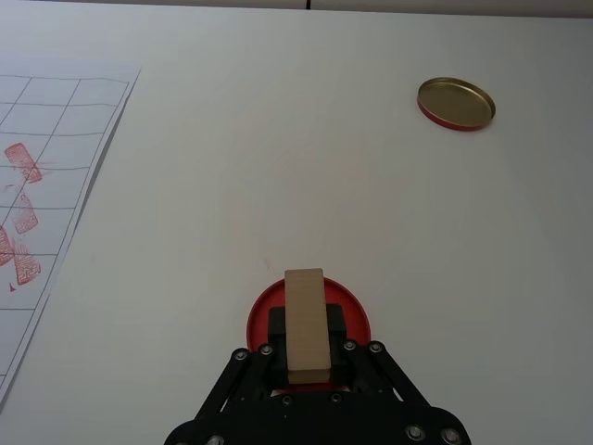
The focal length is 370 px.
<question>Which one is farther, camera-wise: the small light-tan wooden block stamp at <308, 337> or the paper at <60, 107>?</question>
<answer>the paper</answer>
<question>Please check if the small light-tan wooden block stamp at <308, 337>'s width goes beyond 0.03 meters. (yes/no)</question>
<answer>no</answer>
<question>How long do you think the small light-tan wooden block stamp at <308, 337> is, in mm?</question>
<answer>approximately 49 millimeters</answer>
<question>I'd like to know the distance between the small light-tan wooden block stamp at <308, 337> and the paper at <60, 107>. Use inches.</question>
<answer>approximately 10.3 inches</answer>
